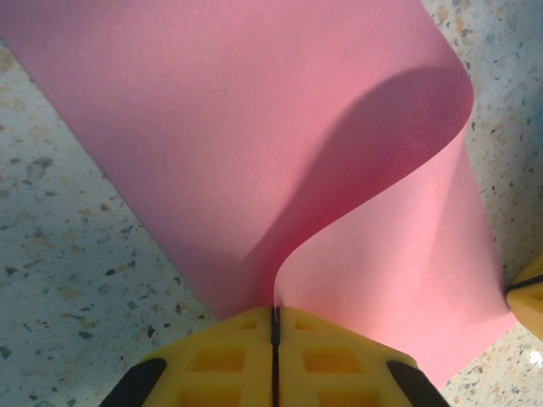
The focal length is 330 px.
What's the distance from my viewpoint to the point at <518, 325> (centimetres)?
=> 13.5 cm
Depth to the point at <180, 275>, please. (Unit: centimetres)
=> 8.6 cm
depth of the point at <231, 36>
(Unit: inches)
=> 3.1 in
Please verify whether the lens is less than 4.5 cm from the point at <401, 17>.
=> no
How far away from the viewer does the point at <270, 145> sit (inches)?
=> 3.4 in
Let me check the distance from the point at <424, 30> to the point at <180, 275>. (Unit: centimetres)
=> 9.7 cm
